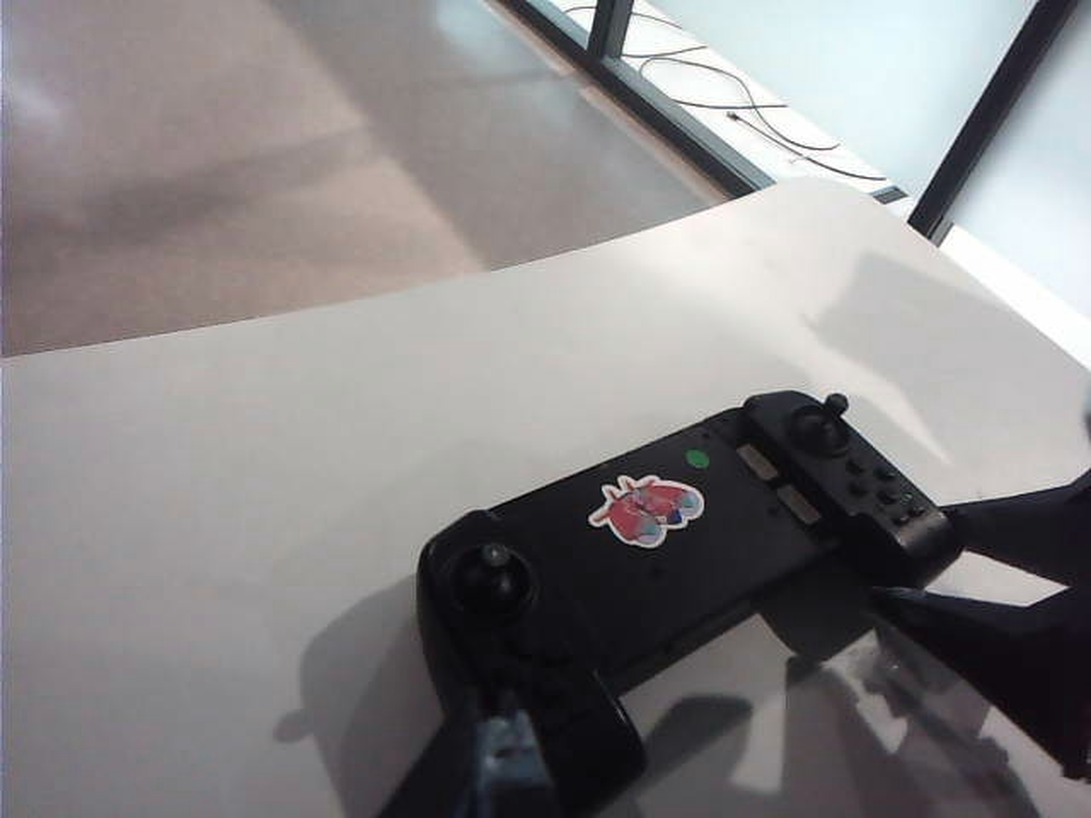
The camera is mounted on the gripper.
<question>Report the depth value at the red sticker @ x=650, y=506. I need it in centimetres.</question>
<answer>It's roughly 31.7 centimetres from the lens.</answer>
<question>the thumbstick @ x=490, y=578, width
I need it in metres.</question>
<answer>0.028 metres or so.</answer>
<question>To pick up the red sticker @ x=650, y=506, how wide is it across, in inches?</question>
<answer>Close to 1.4 inches.</answer>
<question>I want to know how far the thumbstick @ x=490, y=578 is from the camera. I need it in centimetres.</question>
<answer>Its depth is about 26.7 centimetres.</answer>
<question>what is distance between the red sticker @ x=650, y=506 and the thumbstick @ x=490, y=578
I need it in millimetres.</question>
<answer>Best guess: 81 millimetres.</answer>
